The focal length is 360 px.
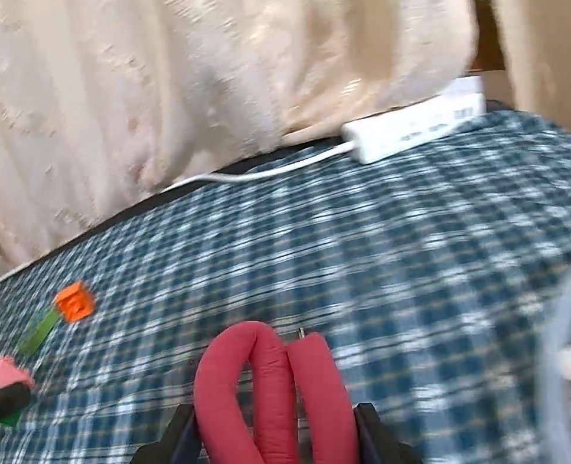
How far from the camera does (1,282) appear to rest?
56.0 centimetres

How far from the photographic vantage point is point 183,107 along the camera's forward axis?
416mm

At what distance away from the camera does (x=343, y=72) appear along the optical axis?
43.6cm

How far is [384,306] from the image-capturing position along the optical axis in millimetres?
213

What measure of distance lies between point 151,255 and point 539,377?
36.9 cm

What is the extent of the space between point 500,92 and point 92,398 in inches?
24.33

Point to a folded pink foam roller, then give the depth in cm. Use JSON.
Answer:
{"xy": [276, 433], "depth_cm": 10.0}

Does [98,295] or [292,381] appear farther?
[98,295]

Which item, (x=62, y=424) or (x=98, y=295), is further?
(x=98, y=295)

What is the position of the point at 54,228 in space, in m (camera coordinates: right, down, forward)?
(-0.394, -0.027, 0.540)

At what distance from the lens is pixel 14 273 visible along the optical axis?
1.852 ft

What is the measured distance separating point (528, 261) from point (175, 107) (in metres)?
0.404

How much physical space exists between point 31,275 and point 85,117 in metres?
0.285

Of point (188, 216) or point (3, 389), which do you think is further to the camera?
point (188, 216)

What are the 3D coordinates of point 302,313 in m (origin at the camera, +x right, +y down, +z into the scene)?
(0.011, 0.053, 0.231)

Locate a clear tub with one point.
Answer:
(558,327)

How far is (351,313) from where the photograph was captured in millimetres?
216

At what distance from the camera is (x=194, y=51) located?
353mm

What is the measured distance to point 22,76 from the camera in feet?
1.262
